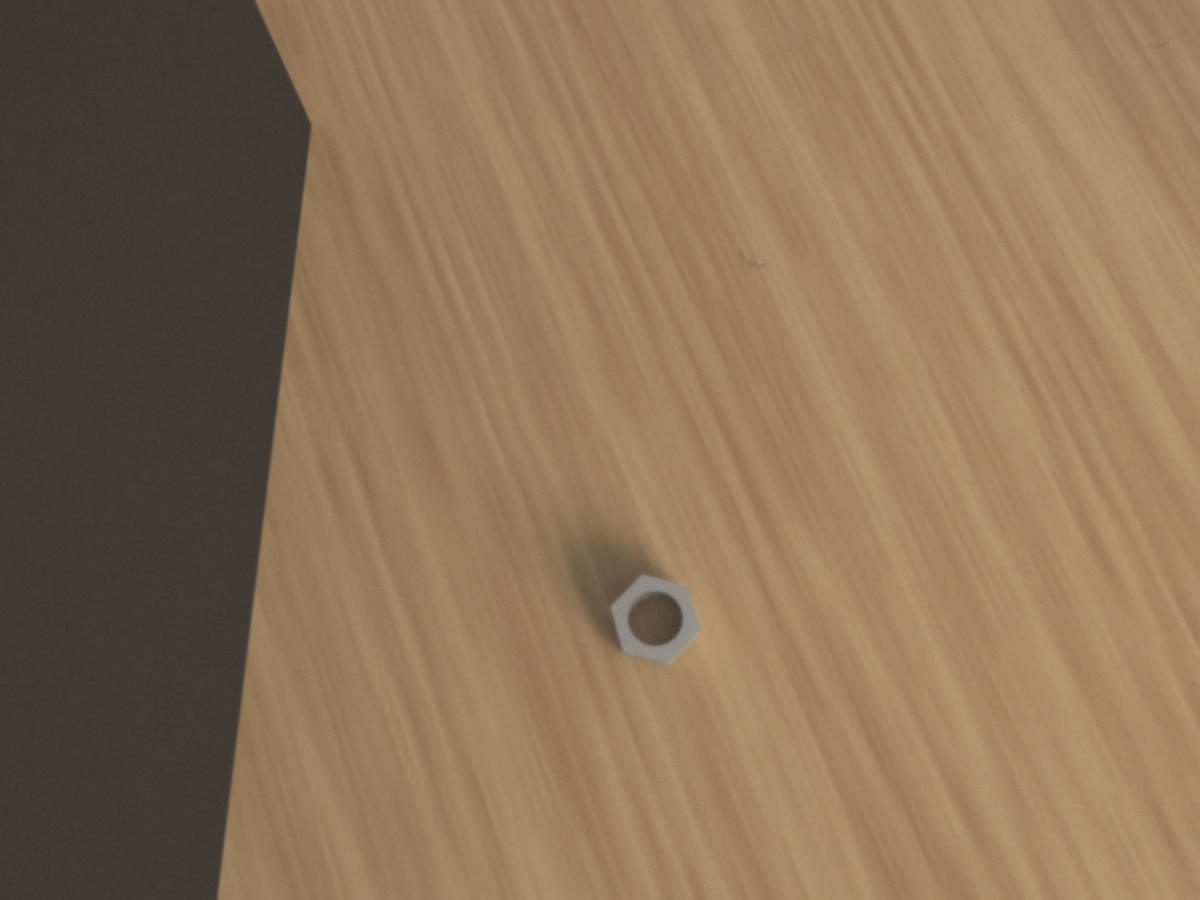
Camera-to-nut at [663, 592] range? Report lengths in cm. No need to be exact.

20 centimetres

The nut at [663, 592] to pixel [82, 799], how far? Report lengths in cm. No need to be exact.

9 centimetres

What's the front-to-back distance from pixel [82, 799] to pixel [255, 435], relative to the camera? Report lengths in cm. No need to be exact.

6 centimetres

